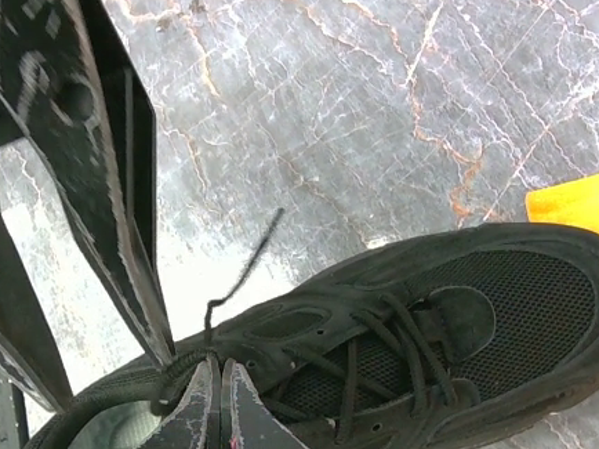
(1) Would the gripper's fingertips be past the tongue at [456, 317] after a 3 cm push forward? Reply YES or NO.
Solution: NO
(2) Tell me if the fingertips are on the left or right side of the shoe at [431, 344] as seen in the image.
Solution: left
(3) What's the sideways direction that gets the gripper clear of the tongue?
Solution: left
